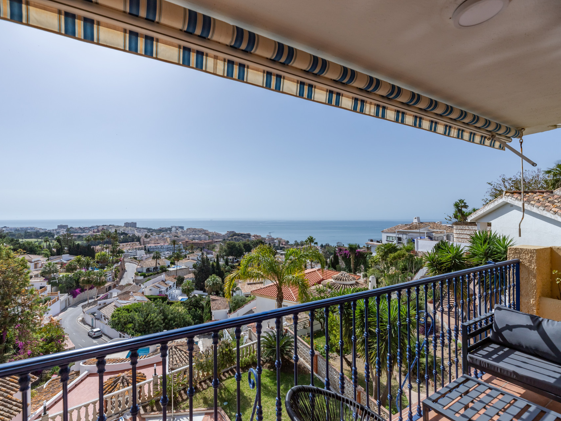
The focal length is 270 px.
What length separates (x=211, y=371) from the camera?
9505mm

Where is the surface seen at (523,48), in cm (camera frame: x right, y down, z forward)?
(157, -105, 181)

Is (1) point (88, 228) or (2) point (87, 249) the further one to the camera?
(1) point (88, 228)

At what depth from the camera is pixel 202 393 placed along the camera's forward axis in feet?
27.9

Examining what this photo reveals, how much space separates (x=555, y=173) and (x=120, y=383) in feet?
72.7

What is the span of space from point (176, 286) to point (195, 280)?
3.90 m

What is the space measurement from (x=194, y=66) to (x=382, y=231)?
4059 centimetres

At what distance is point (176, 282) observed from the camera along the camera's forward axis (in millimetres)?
38036

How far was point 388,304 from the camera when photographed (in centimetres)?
167

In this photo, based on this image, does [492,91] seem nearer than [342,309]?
No

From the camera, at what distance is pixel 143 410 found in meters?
7.25

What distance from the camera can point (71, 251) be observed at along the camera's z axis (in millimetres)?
43893

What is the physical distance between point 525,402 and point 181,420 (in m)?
6.33

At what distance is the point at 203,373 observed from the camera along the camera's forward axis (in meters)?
8.84

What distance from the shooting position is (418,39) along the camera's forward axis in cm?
168

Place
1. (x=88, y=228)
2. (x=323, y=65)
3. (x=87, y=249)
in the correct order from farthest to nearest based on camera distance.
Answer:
(x=88, y=228)
(x=87, y=249)
(x=323, y=65)

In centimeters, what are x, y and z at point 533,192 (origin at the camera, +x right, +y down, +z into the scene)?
(778, -56, 863)

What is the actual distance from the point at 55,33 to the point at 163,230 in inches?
3225

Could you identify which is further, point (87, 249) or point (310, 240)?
point (87, 249)

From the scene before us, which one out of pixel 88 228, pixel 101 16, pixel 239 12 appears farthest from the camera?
pixel 88 228

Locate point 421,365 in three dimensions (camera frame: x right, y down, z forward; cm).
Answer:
(380, 419, 743)

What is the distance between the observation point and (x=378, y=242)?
42.4 meters

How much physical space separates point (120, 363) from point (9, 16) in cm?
1105
